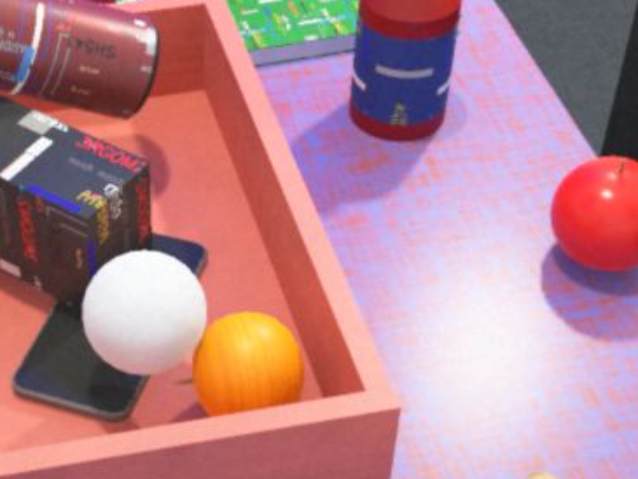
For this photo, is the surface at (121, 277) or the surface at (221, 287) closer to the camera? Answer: The surface at (121, 277)
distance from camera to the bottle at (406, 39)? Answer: Approx. 38.3 inches
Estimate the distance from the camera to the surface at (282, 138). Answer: Approx. 35.6 inches
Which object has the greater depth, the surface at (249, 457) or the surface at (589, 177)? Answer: The surface at (589, 177)
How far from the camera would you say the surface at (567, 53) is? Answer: Approx. 90.5 inches
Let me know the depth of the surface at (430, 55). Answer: Approx. 38.8 inches
